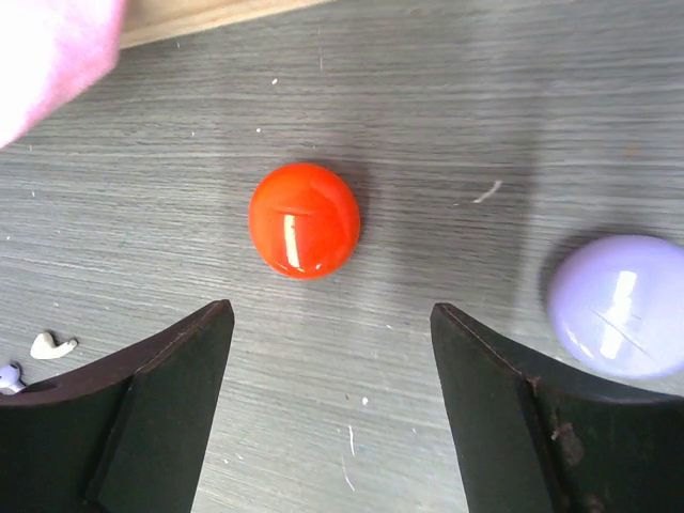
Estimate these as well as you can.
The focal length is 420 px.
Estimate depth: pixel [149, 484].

8.9cm

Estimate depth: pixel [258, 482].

24.1cm

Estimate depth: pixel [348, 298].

19.3cm

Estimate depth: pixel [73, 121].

22.7cm

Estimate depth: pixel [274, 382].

22.0cm

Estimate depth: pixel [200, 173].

20.6cm

